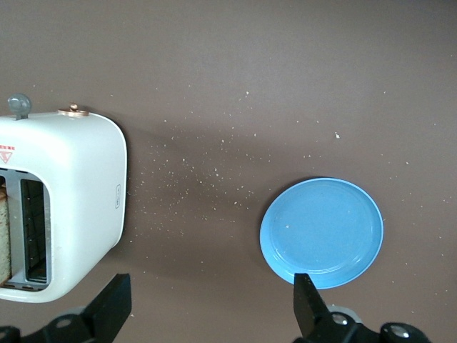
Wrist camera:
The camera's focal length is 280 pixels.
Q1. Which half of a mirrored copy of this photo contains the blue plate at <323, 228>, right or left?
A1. Left.

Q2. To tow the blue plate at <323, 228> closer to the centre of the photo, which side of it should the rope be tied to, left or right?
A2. Left.

